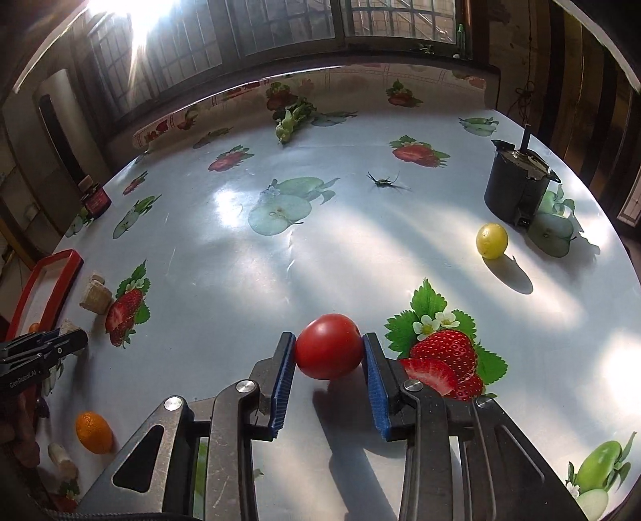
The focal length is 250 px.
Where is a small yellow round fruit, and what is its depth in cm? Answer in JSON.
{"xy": [490, 240], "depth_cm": 14.8}
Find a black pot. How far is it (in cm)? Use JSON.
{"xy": [514, 191], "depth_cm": 15.7}
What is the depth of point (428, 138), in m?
0.295
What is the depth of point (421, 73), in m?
0.366
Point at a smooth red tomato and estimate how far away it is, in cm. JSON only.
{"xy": [329, 346], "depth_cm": 10.7}
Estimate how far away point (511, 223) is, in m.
0.178
